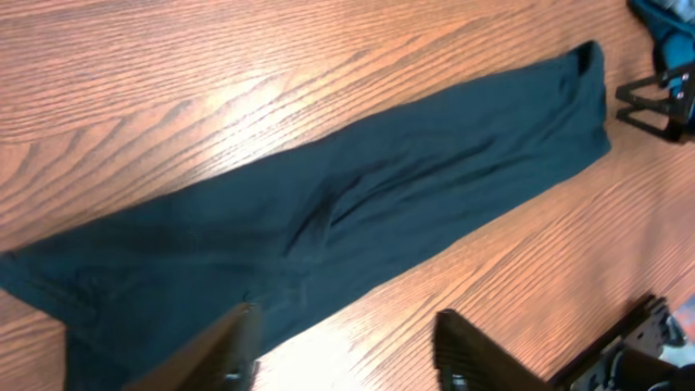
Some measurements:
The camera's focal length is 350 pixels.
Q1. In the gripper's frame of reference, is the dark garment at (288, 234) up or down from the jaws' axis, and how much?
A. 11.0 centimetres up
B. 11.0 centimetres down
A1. B.

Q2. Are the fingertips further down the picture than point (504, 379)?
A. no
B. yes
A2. A.

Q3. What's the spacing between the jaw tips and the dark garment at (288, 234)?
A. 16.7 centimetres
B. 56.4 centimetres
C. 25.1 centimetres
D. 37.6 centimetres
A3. C.

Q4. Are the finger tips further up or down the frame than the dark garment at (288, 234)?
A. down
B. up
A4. A.

